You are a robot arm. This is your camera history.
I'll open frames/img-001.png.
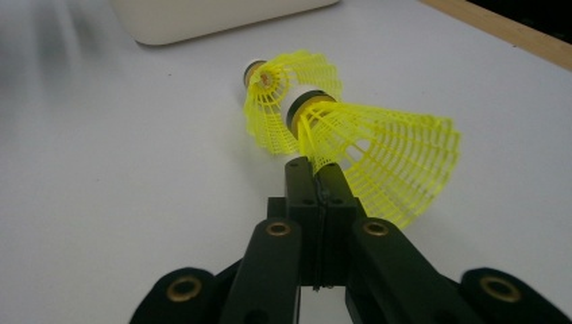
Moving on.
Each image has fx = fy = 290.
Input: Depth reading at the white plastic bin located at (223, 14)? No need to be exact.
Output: roughly 27 cm
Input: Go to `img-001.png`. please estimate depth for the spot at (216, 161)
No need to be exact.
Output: roughly 19 cm
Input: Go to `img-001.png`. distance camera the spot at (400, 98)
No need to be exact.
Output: roughly 23 cm
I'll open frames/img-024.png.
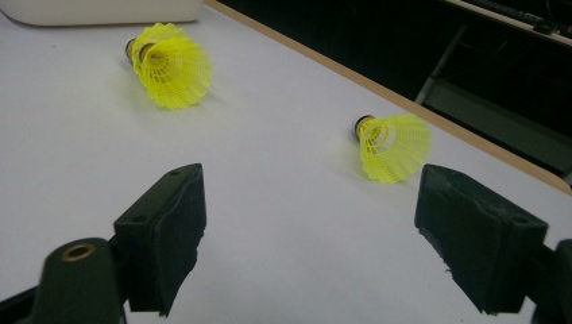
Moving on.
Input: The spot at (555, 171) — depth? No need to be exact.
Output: roughly 139 cm
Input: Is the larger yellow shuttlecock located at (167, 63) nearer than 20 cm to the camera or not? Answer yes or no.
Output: no
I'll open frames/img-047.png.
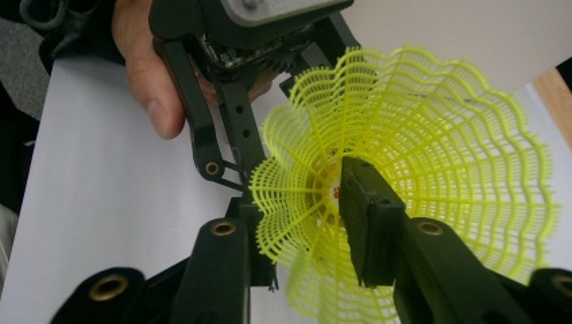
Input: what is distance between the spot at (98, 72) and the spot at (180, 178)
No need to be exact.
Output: roughly 11 cm
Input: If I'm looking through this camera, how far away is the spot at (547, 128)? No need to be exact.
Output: roughly 33 cm
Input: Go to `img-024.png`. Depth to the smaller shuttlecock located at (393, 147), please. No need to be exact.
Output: roughly 28 cm
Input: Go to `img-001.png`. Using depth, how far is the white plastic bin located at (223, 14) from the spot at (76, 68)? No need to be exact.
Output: roughly 14 cm
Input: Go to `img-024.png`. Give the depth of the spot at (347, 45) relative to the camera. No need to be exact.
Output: roughly 152 cm
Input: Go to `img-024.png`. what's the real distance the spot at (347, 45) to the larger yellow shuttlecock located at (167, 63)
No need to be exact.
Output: roughly 140 cm
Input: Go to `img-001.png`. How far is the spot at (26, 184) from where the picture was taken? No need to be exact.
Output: roughly 18 cm
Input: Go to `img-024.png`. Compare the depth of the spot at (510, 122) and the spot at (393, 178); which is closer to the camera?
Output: the spot at (393, 178)
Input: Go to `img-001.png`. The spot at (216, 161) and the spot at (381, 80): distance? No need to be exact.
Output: roughly 15 cm
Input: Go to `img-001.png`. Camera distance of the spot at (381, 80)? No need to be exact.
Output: roughly 24 cm
